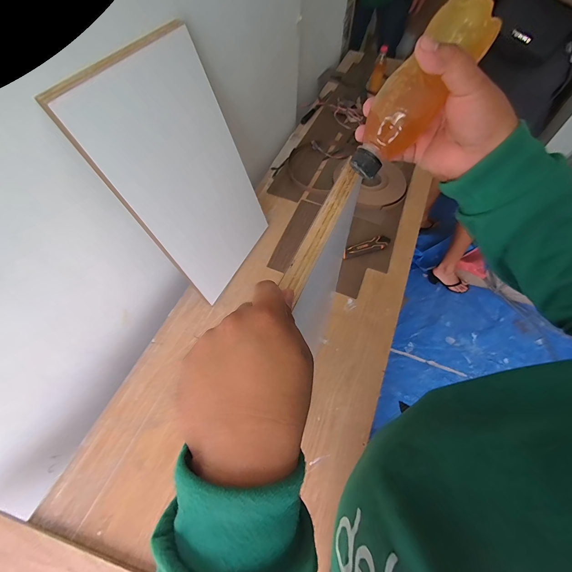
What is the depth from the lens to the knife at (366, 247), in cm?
93.4
